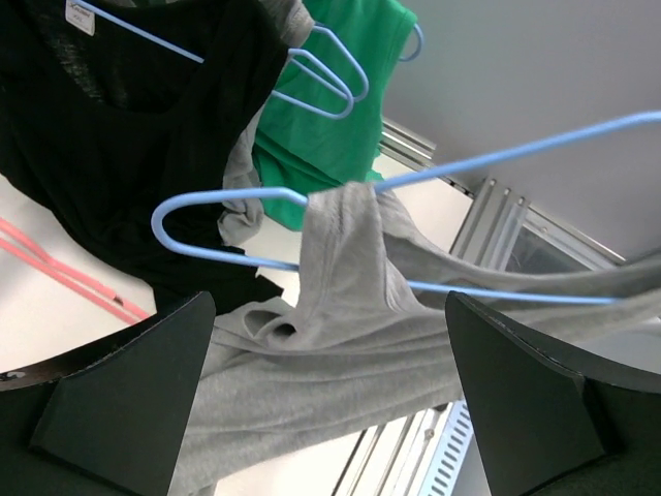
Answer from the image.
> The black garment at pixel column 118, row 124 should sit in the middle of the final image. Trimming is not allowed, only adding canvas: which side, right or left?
left
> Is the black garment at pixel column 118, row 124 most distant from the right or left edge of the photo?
right
